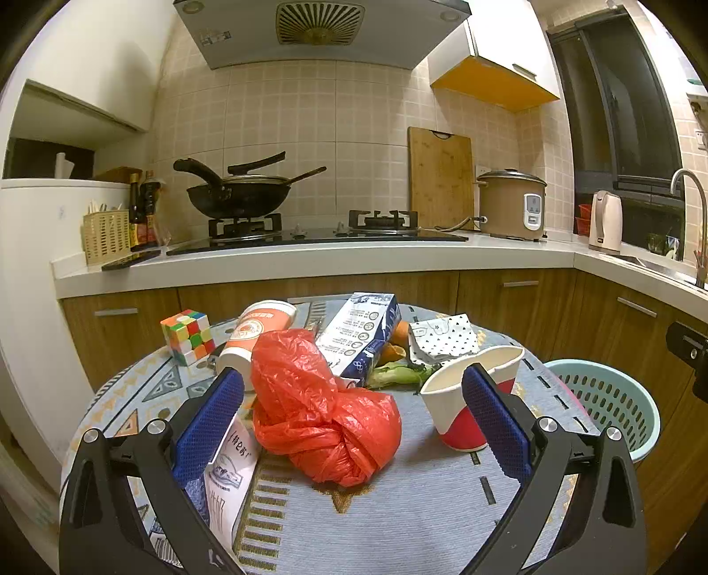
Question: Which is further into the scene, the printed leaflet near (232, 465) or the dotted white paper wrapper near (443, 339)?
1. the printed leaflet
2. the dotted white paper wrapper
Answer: 2. the dotted white paper wrapper

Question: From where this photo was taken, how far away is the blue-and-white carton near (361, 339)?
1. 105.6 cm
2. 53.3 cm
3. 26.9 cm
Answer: 3. 26.9 cm

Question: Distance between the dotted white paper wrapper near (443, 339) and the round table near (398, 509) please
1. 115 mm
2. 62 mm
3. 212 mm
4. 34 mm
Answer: 3. 212 mm

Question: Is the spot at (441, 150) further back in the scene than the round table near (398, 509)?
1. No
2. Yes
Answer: 2. Yes

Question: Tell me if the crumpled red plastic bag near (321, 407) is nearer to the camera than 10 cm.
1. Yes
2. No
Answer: 2. No

